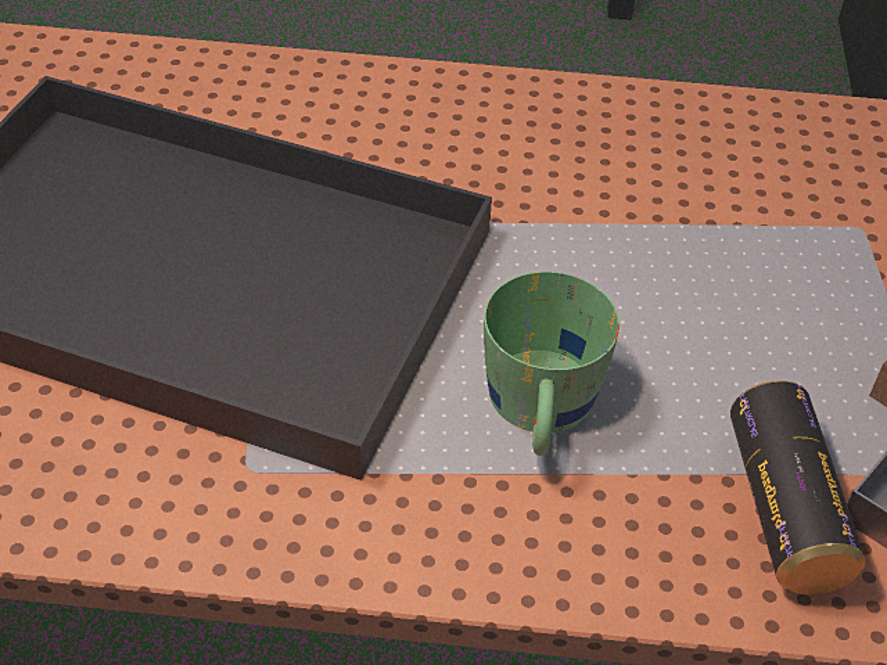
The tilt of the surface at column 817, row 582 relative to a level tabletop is 90 deg.
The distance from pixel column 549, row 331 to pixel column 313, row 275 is 7.2in.
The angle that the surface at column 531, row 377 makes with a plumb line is 2 deg.
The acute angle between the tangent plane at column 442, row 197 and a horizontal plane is 90 deg.
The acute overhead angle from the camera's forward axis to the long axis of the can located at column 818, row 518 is 7 deg.
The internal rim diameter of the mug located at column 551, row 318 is 3.4in.
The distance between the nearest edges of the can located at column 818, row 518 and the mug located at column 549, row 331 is 3.3in.
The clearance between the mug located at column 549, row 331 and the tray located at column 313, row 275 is 1.7in.
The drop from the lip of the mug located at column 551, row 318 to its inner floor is 2.8in.
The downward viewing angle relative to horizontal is 47 deg.
